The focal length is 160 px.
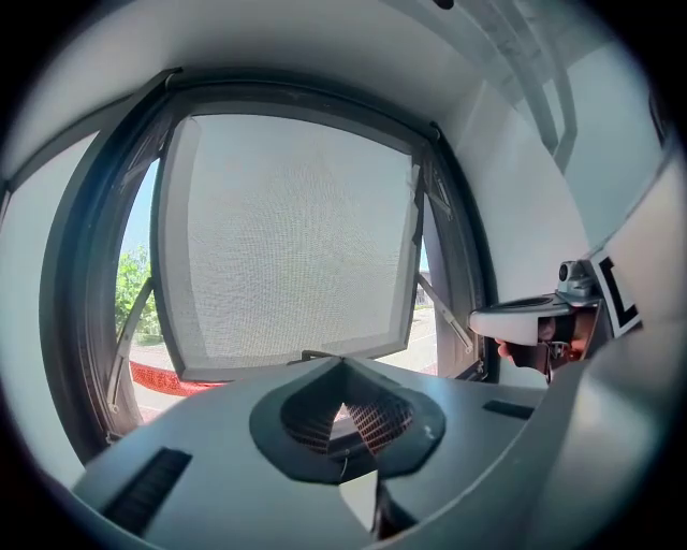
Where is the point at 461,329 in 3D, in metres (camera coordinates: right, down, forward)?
(0.348, 0.163, 0.409)

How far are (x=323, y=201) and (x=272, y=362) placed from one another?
509mm

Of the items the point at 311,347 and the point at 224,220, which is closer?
the point at 224,220

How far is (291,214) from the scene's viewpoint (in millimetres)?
410

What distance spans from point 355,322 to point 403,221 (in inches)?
15.30

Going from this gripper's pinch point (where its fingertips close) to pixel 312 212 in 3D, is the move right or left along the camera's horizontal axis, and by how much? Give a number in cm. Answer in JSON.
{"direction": "left", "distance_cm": 9.6}

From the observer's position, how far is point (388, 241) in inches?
20.90

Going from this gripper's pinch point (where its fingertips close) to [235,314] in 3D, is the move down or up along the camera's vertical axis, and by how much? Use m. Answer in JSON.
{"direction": "down", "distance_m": 0.054}

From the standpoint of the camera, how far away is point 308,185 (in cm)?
41.5

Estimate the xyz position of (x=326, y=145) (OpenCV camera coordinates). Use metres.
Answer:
(-0.053, -0.392, 0.414)

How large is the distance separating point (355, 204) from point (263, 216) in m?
0.270

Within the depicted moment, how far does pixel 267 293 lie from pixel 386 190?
1.623ft

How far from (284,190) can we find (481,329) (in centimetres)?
48.9

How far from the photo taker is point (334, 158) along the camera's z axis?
429mm

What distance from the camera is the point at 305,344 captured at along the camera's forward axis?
476 mm

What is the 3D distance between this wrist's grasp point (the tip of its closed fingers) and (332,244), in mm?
385

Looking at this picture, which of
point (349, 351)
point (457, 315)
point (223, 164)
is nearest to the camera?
point (223, 164)

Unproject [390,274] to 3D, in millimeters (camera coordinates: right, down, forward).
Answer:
(161, 0, 554)

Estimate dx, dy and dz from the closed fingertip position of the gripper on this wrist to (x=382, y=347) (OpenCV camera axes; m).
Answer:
(0.139, 0.227, 0.473)

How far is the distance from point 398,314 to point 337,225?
400mm

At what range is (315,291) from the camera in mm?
466

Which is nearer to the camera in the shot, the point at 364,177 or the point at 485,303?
the point at 485,303

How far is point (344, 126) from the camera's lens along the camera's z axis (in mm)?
397

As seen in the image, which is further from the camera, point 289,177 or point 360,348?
point 360,348

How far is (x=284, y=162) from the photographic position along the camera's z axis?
14.96 inches

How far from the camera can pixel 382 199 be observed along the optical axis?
0.502 m

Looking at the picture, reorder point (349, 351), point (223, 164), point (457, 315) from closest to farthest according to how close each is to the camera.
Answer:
point (223, 164), point (457, 315), point (349, 351)
